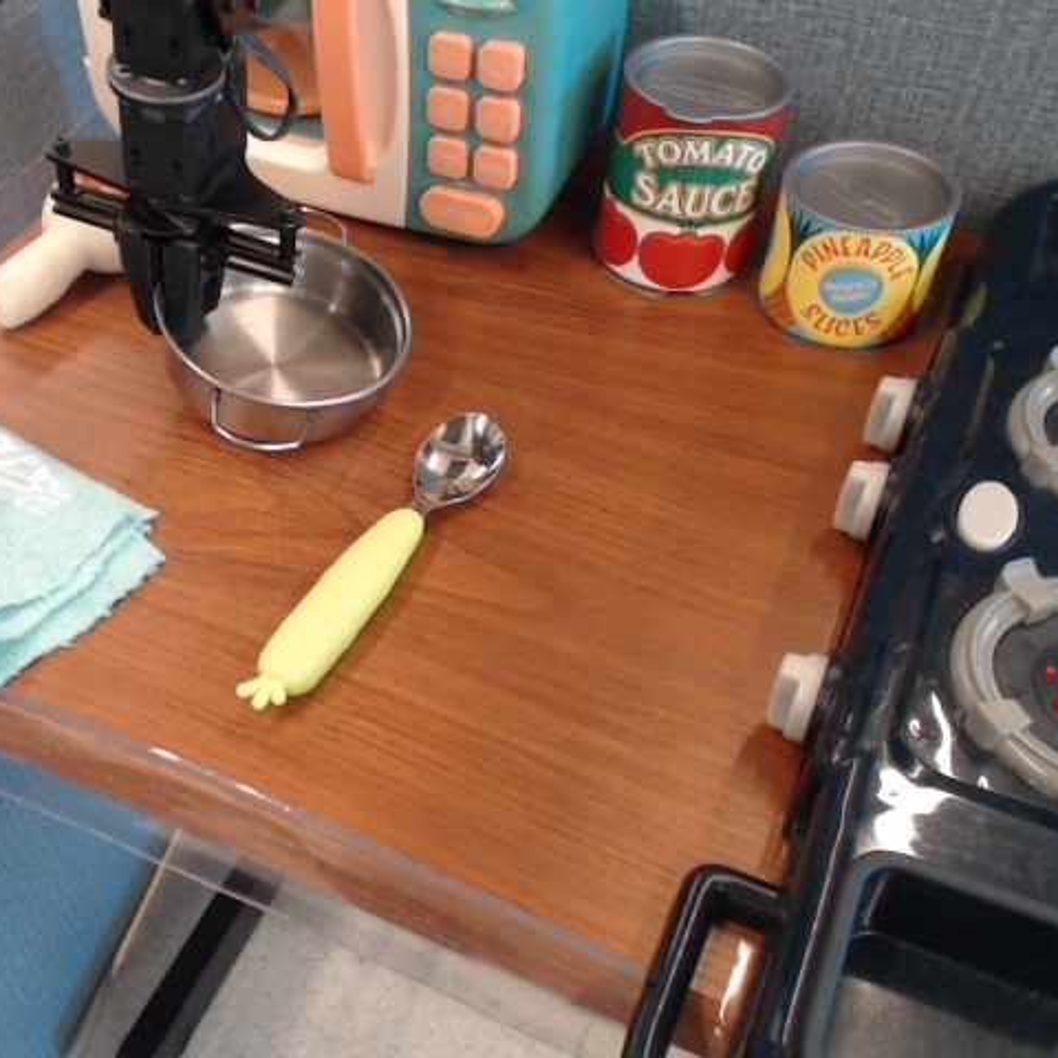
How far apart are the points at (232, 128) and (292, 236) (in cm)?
4.6
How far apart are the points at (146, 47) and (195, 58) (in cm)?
1.6
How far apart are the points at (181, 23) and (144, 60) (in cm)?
2.1
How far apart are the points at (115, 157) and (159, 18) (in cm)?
7.6
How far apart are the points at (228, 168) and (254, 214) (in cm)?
3.0
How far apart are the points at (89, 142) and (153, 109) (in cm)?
6.5
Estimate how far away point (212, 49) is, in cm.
45.7
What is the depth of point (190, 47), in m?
0.44
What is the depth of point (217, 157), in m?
0.48
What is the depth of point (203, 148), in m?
0.47
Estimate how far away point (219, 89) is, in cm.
45.5
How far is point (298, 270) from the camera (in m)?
0.50
